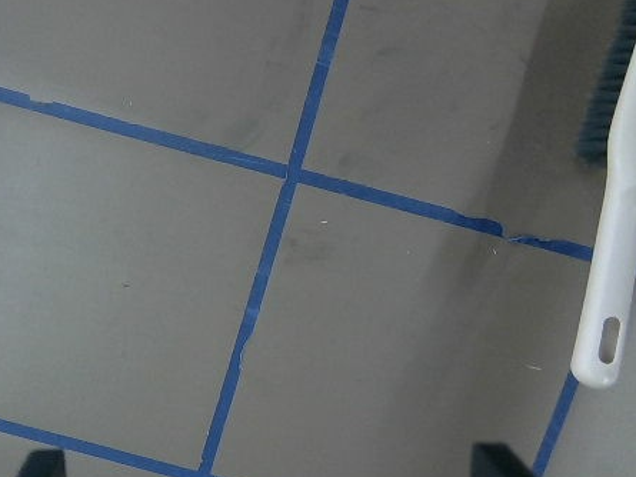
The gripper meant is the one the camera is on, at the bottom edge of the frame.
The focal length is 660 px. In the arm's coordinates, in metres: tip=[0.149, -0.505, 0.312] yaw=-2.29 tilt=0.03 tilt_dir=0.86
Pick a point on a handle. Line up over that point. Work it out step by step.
Handle: pixel (599, 343)
Spot straight below the gripper: (247, 261)
Error right in the image: about 0.206 m
Error up in the image: about -0.039 m
Image right, in the arm's axes = (cos(yaw), sin(yaw)) = (cos(-2.29), sin(-2.29)) = (-0.659, -0.752)
Image up, in the arm's axes = (-sin(yaw), cos(yaw)) = (0.752, -0.659)
Move = error right * image right + error up * image up = 0.206 * (-0.659, -0.752) + (-0.039) * (0.752, -0.659) = (-0.165, -0.129) m
New position = tip + move = (0.149, -0.505) + (-0.165, -0.129) = (-0.016, -0.634) m
Distance to move = sqrt((-0.165)^2 + (-0.129)^2) = 0.209 m
Lined up already (within 0.02 m)? 0.209 >= 0.02, so no
